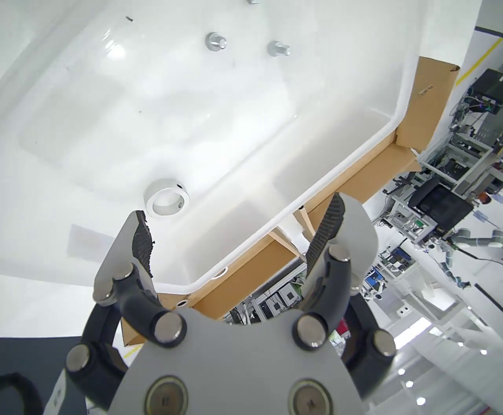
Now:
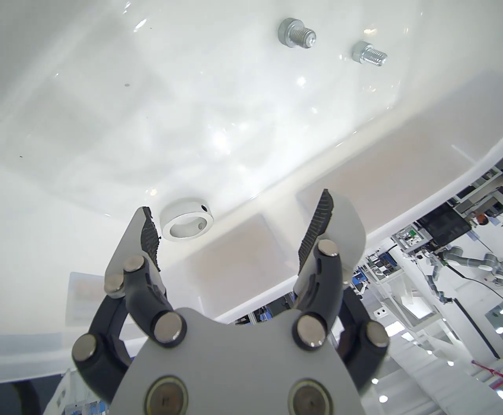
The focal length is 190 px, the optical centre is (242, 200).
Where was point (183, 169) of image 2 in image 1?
[158, 153]
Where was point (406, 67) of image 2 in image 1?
[321, 54]
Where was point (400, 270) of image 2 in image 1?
[415, 264]
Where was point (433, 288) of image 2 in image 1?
[449, 274]
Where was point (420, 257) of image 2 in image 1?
[432, 246]
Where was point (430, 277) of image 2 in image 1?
[443, 264]
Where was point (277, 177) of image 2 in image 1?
[240, 157]
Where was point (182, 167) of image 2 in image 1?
[157, 151]
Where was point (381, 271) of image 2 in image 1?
[396, 267]
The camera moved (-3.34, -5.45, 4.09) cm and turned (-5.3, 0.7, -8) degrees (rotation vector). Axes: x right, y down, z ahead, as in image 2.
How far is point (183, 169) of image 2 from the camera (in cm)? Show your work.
In image 1: (158, 153)
Lens distortion: small
With the camera's turn undone = (158, 153) rotated by (5.3, -0.7, 8) degrees = (161, 122)
Disparity in y = 122 - 169 = -47 px
Pixels from centre = 122 - 200 = -78 px
Depth = (focal length * move down - pixels from centre * move ahead) / disparity = (190 * (-5.45) - (-78) * 4.09) / (-47) = (-1035.5 - (-319.02)) / (-47) = -716.48 / (-47) = 15.2 cm
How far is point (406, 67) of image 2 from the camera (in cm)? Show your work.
In image 1: (321, 54)
Lens distortion: too large to triangulate
Depth ~ 15.3 cm
